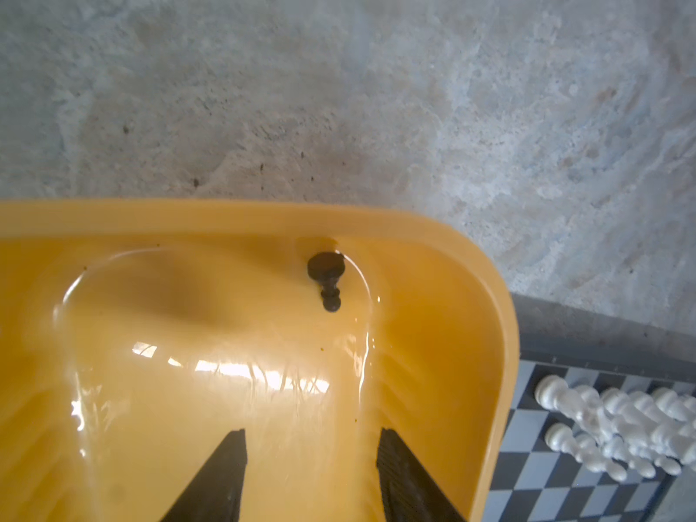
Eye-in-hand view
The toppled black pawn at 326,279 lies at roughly 12 centimetres from the camera.
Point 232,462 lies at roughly 7 centimetres from the camera.
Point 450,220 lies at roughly 15 centimetres from the camera.
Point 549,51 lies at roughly 15 centimetres from the camera.
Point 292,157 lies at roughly 12 centimetres from the camera.
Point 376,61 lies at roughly 12 centimetres from the camera.
